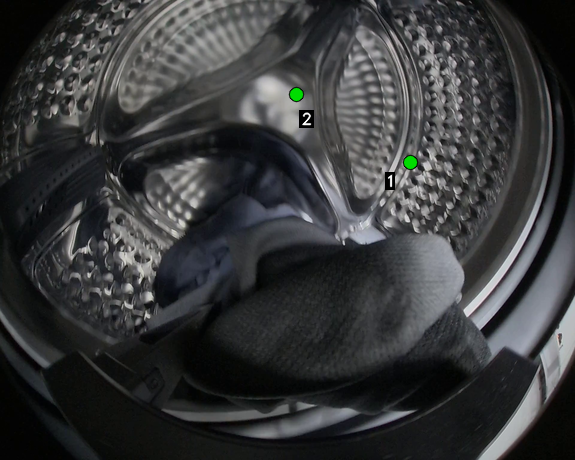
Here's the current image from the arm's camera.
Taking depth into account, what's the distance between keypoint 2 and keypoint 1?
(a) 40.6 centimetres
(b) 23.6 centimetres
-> (b) 23.6 centimetres
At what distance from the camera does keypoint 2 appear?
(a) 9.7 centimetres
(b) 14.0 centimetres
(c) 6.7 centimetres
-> (b) 14.0 centimetres
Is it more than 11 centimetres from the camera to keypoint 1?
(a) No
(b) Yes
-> (b) Yes
